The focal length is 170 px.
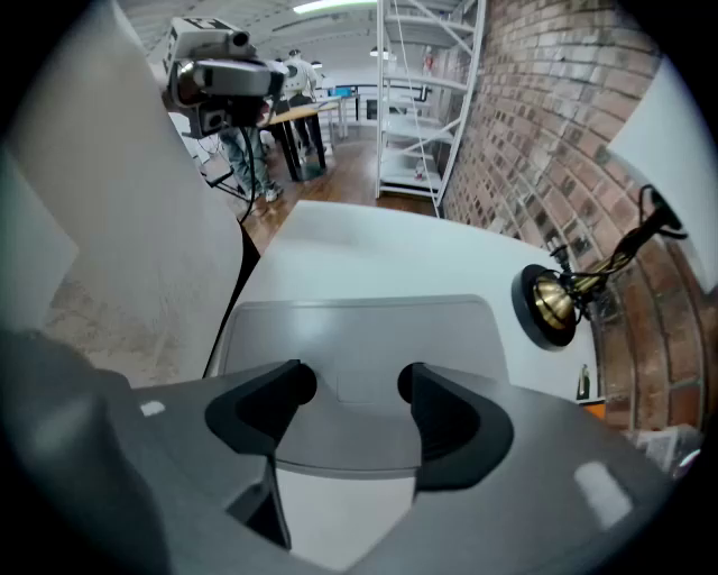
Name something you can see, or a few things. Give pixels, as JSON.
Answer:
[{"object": "lid", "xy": [359, 330]}]

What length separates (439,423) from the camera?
2.17 inches
